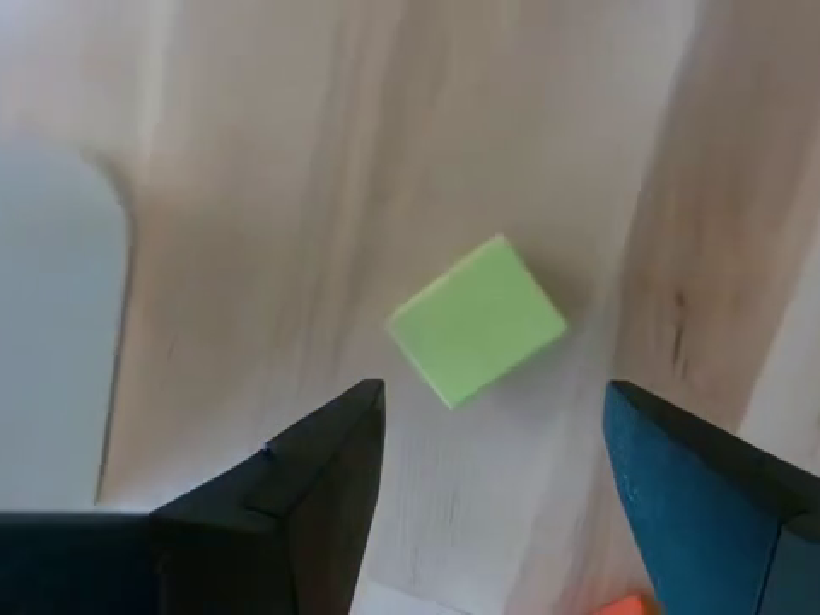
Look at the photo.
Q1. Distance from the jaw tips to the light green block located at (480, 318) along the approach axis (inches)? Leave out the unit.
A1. 1.2

